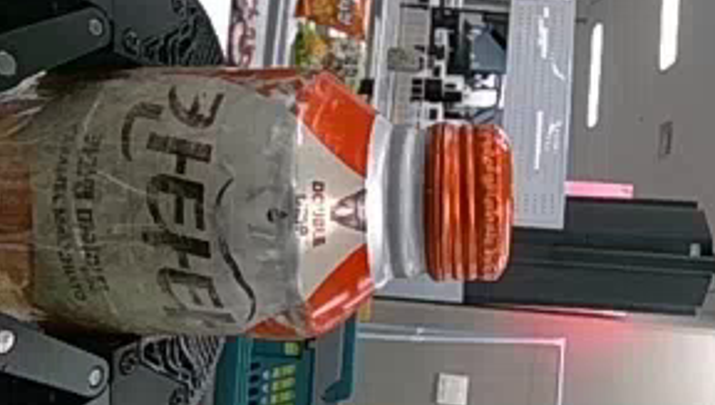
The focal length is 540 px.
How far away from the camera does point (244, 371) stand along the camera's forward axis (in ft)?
0.877

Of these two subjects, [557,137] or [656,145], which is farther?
[656,145]

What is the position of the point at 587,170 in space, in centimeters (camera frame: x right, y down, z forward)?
(266.8, -37.6, 597.0)

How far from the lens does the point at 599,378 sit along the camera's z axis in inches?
83.07

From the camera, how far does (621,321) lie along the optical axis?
7.004ft

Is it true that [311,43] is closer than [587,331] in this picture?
Yes

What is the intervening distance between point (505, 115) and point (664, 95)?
319.4 centimetres

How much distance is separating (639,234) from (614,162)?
12.879ft

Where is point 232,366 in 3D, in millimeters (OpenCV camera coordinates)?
(-58, 77, 263)

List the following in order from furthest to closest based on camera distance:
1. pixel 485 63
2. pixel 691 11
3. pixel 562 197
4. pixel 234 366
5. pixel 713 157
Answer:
pixel 485 63 > pixel 691 11 > pixel 713 157 > pixel 562 197 > pixel 234 366

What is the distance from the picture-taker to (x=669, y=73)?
391.1 centimetres

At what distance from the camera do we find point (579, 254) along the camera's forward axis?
4.720 feet

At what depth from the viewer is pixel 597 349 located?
6.951ft

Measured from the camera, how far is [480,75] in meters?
7.983

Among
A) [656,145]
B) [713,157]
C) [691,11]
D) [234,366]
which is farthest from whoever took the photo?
[656,145]

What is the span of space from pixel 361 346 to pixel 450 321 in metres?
0.401

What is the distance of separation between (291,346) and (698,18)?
409.0cm

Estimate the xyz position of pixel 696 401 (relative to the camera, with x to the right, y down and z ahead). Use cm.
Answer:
(137.8, 81.3, 202.6)

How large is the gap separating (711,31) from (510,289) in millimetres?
2908

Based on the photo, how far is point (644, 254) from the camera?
1.400 m

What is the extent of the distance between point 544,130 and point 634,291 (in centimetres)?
54.1

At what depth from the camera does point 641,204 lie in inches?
60.78

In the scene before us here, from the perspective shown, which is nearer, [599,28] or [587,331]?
[587,331]
